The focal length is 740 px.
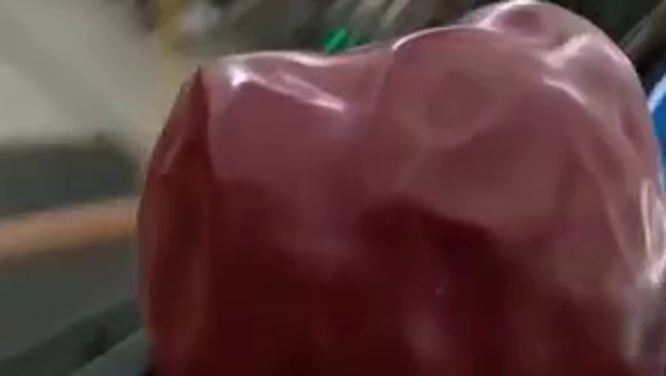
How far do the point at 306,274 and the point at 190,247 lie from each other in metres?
0.014

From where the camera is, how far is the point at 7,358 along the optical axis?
1053mm

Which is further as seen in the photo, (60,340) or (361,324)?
(60,340)

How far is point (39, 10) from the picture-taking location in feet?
13.095

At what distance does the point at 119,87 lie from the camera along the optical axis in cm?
362.6

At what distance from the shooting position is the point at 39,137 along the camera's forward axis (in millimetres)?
2820

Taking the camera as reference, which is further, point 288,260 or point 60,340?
point 60,340

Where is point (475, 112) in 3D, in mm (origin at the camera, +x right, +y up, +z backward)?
(14, 7, -73)

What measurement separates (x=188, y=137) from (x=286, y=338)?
2.3 centimetres

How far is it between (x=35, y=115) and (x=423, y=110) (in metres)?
3.133

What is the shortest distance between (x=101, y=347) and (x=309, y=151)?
716 millimetres

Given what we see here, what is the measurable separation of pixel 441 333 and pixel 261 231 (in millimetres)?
20

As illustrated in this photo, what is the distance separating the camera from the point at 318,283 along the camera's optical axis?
0.233ft

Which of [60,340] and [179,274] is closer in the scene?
[179,274]

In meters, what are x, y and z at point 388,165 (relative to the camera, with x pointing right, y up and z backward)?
(0.005, 0.002, -0.072)

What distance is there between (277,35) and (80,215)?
9.294 feet

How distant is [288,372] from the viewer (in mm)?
73

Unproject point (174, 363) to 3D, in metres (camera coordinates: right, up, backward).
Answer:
(-0.017, -0.019, -0.079)

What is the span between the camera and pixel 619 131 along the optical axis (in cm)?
7.8

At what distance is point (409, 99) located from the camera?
75 mm

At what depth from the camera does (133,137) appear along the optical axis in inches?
126.97
